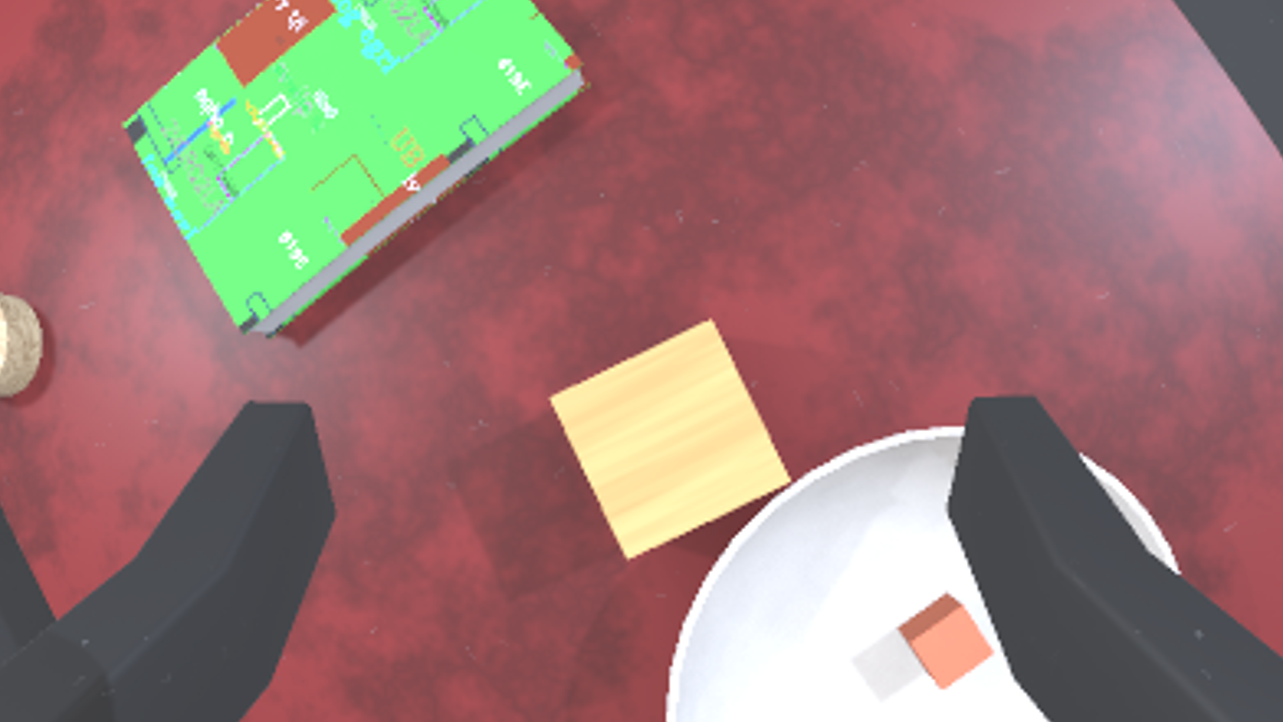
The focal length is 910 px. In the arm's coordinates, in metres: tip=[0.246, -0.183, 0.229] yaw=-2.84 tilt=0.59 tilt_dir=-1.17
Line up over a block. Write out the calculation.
Block: at (671, 441)
Going straight down, the gripper lands at: (678, 429)
Offset right in the picture ~ -0.002 m
Offset up in the picture ~ -0.004 m
Picture right, in the arm's axes = (cos(yaw), sin(yaw)) = (cos(-2.84), sin(-2.84)) = (-0.955, -0.297)
Picture up, in the arm's axes = (-sin(yaw), cos(yaw)) = (0.297, -0.955)
Move = offset right * picture right + offset up * picture up = -0.002 * (-0.955, -0.297) + (-0.004) * (0.297, -0.955) = (0.001, 0.004) m
New position = tip + move = (0.246, -0.183) + (0.001, 0.004) = (0.247, -0.179) m
Distance to move = sqrt(0.001**2 + 0.004**2) = 0.004 m
Lined up before moving (within 0.02 m)? 0.004 < 0.02, so yes
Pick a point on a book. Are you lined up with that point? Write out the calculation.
Book: at (349, 106)
Going straight down, the gripper lands at: (678, 429)
Offset right in the picture ~ -0.130 m
Offset up in the picture ~ 0.124 m
Picture right, in the arm's axes = (cos(yaw), sin(yaw)) = (cos(-2.84), sin(-2.84)) = (-0.955, -0.297)
Picture up, in the arm's axes = (-sin(yaw), cos(yaw)) = (0.297, -0.955)
Move = offset right * picture right + offset up * picture up = -0.130 * (-0.955, -0.297) + 0.124 * (0.297, -0.955) = (0.161, -0.080) m
New position = tip + move = (0.246, -0.183) + (0.161, -0.080) = (0.407, -0.263) m
Distance to move = sqrt(0.161**2 + (-0.080)**2) = 0.180 m
Lined up (within 0.02 m)? 0.180 >= 0.02, so no
